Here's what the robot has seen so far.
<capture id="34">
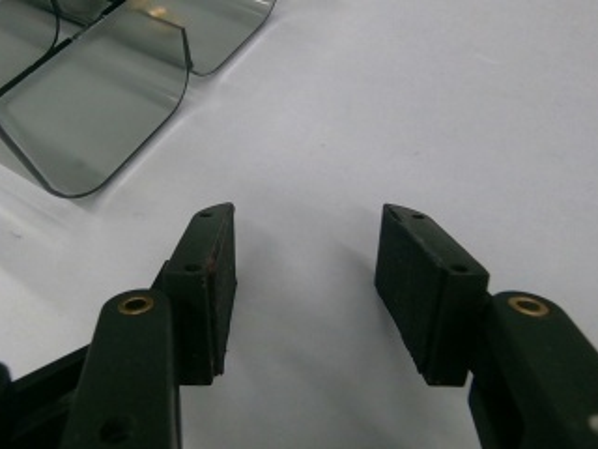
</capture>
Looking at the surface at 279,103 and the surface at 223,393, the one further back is the surface at 279,103.
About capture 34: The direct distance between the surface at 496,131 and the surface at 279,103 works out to 7.4 cm.
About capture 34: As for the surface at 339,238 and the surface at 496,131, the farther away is the surface at 496,131.
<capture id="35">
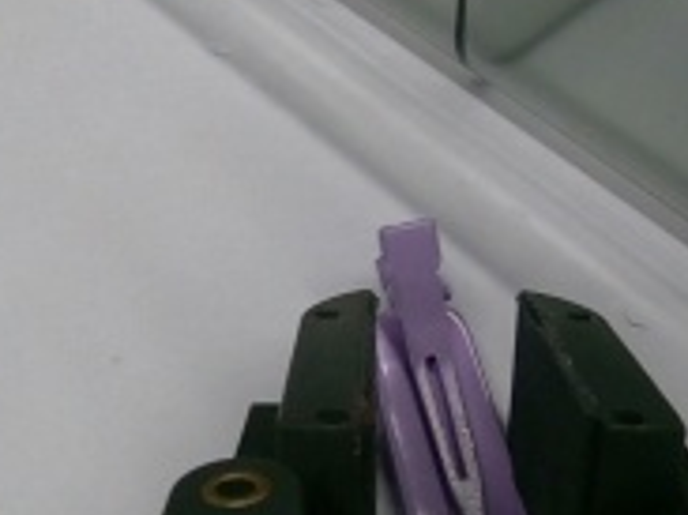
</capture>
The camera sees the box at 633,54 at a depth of 14.7 cm.
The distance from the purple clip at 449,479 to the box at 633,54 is 9.2 cm.
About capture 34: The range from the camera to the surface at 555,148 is 13.7 cm.
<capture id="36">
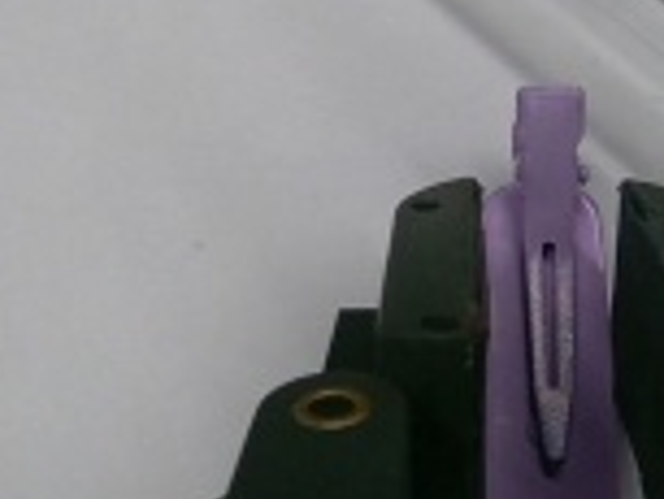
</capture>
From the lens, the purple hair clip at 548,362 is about 9.1 cm away.
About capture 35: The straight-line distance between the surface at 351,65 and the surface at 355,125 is 1.5 cm.
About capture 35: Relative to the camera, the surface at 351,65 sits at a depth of 15.2 cm.
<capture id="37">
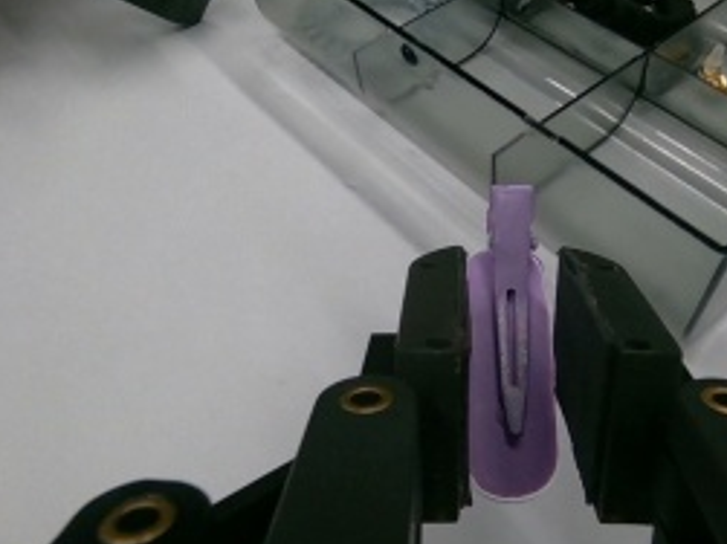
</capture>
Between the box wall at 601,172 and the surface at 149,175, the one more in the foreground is the box wall at 601,172.
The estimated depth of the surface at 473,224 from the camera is 17.5 cm.
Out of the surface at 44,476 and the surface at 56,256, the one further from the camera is the surface at 56,256.
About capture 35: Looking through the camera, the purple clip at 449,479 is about 9.0 cm away.
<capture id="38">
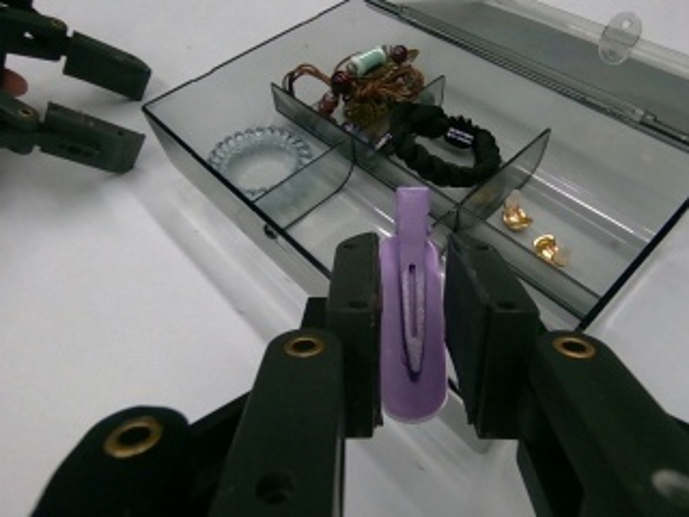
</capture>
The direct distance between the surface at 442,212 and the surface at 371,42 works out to 11.7 cm.
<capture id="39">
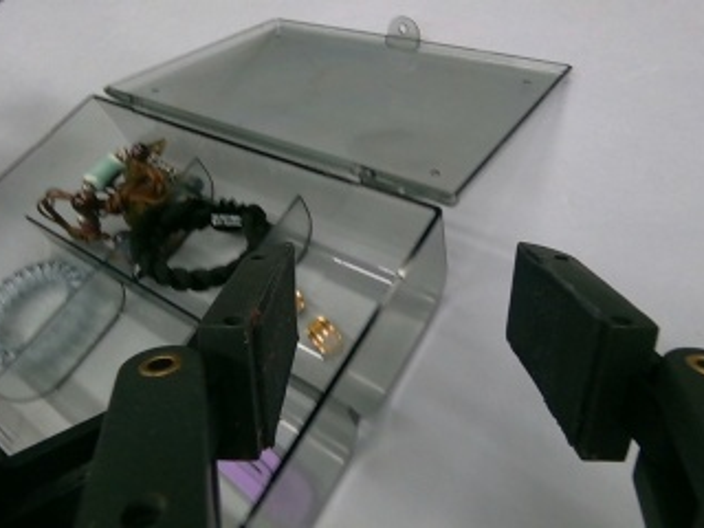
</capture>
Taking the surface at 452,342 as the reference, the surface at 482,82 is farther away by 6.5 cm.
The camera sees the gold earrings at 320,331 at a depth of 17.1 cm.
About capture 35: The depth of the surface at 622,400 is 6.9 cm.
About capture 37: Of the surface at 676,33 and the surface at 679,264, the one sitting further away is the surface at 676,33.
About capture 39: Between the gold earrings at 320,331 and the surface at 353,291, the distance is 2.2 cm.
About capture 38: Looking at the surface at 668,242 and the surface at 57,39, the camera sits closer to the surface at 668,242.
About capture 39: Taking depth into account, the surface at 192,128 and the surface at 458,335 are 13.2 cm apart.
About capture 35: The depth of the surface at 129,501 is 10.7 cm.
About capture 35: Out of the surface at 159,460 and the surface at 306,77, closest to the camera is the surface at 159,460.
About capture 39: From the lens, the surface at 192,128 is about 19.4 cm away.
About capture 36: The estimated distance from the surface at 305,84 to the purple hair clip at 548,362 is 6.2 cm.
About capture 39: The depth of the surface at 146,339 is 19.5 cm.
